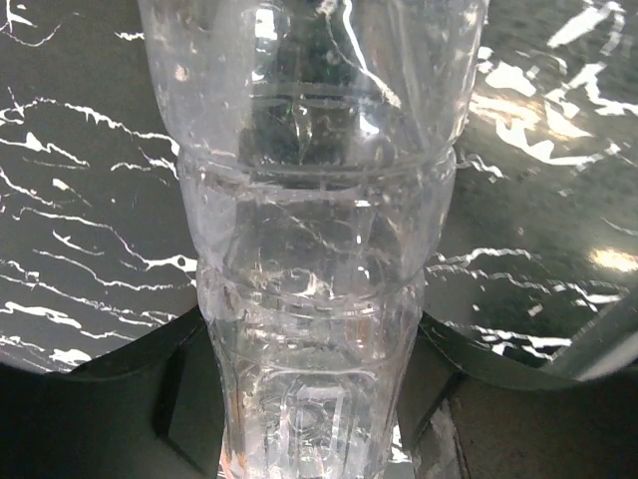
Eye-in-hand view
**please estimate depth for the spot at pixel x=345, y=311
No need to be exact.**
~9 cm

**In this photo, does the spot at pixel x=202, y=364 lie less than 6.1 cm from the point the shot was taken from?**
no

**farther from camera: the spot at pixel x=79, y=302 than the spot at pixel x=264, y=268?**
yes

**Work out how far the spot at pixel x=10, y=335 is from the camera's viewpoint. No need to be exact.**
~29 cm

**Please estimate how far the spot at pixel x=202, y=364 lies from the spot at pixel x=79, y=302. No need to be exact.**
~19 cm

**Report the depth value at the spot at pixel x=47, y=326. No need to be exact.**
~27 cm

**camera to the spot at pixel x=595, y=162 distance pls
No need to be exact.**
~13 cm

